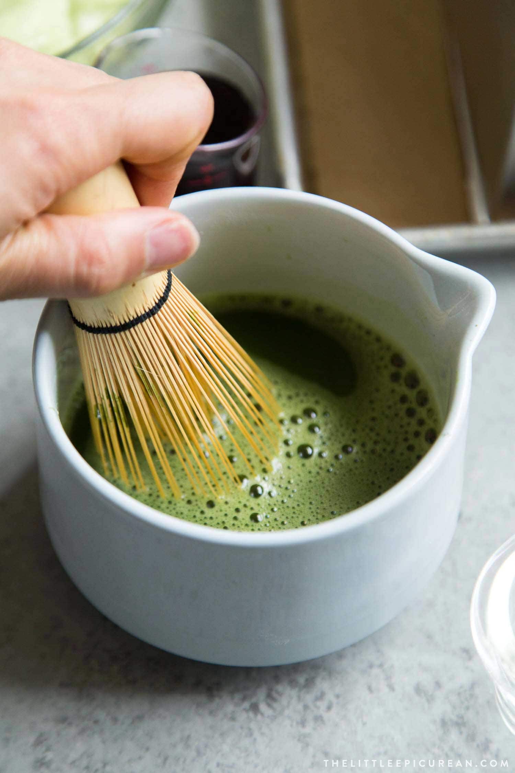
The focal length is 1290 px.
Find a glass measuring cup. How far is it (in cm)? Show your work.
Position in the image: (222, 86)
Edge pixels: (148, 29), (255, 180)
Apparent span = sqrt((255 - 148)^2 + (180 - 29)^2) = 185 px
True span: about 7.1 cm
Depth = focal length * true span / apparent span = 1290 * 7.1 / 185 = 49.5 cm
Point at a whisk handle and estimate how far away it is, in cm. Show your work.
Position in the image: (132, 293)
Edge pixels: (96, 174), (123, 324)
Apparent span = sqrt((123 - 96)^2 + (324 - 174)^2) = 152 px
True span: about 4.0 cm
Depth = focal length * true span / apparent span = 1290 * 4.0 / 152 = 33.9 cm
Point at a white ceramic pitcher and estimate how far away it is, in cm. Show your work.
Position in the image: (296, 563)
Edge pixels: (173, 651), (389, 230)
Apparent span = sqrt((389 - 173)^2 + (651 - 230)^2) = 473 px
True span: about 13.2 cm
Depth = focal length * true span / apparent span = 1290 * 13.2 / 473 = 36.0 cm
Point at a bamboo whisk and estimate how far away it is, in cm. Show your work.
Position in the image: (163, 372)
Edge pixels: (76, 189), (221, 493)
Apparent span = sqrt((221 - 76)^2 + (493 - 189)^2) = 337 px
True span: about 9.8 cm
Depth = focal length * true span / apparent span = 1290 * 9.8 / 337 = 37.5 cm
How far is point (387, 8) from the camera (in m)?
0.54
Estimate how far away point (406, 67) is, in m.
0.53
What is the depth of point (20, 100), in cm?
31.3
